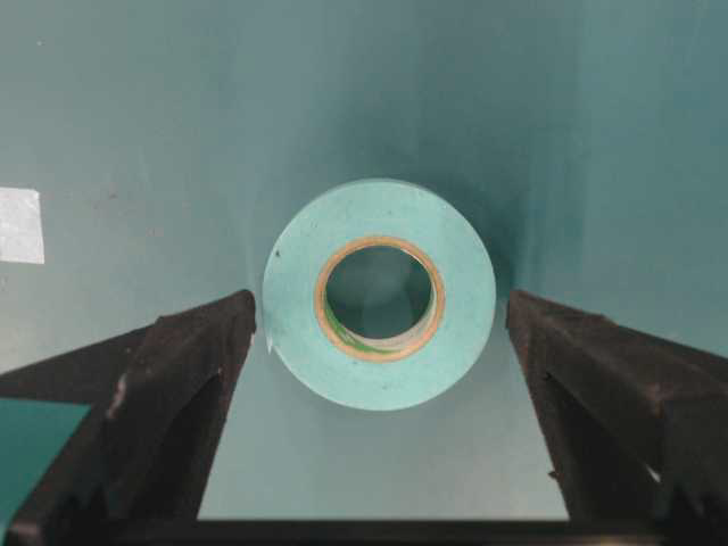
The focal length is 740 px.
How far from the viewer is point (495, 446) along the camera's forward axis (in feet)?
0.616

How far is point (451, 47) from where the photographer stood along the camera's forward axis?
0.167 m

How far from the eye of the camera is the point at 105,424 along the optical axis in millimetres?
89

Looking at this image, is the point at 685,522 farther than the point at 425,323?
No

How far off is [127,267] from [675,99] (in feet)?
0.441

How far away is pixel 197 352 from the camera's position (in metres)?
0.127

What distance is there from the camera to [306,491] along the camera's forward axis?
0.192m

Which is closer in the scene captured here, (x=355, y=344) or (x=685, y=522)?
(x=685, y=522)

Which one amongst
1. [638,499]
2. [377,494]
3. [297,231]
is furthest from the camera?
[377,494]

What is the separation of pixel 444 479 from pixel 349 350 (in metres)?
0.047

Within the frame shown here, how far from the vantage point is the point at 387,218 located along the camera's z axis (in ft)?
0.542

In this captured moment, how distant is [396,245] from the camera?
0.167 meters

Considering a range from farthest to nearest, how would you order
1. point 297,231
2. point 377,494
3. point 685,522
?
point 377,494 → point 297,231 → point 685,522

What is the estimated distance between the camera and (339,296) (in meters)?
0.180

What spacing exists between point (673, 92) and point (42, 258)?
154 millimetres

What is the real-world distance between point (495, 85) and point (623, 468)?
0.090 metres

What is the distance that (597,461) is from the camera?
0.402 ft

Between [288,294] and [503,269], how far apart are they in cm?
5.2

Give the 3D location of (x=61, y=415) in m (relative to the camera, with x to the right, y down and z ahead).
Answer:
(-0.034, 0.015, 0.085)

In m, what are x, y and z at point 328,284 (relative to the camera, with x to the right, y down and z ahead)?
(-0.008, 0.000, 0.180)

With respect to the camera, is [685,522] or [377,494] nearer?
[685,522]

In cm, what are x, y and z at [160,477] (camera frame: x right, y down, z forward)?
(-3.1, 3.1, 11.7)

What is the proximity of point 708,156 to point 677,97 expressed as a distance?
0.051ft
